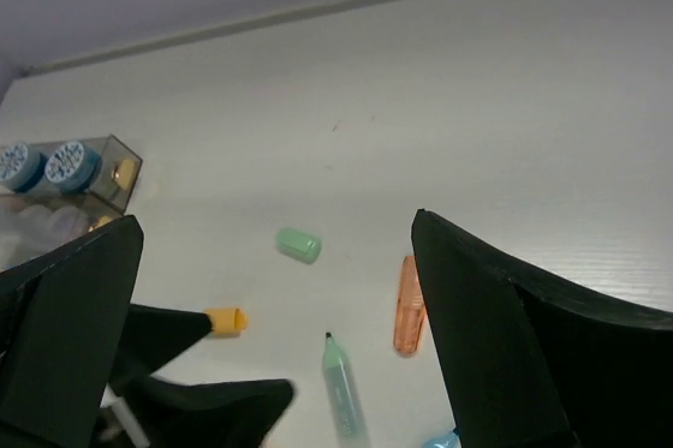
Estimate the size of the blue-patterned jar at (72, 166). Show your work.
Physical span ≈ 6.0 cm
Opposite edges: (57, 185), (90, 147)
Span in the image = √((90 - 57)² + (185 - 147)²) = 50 px
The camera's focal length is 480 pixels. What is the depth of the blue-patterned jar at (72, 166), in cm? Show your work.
Distance from the camera = focal length × physical span / span in the image = 480 × 6.0 / 50 = 57.6 cm
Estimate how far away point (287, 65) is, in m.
0.625
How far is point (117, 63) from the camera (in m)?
0.779
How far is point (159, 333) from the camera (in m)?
0.317
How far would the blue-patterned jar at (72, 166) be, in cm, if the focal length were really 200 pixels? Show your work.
Distance from the camera = focal length × physical span / span in the image = 200 × 6.0 / 50 = 24.0 cm
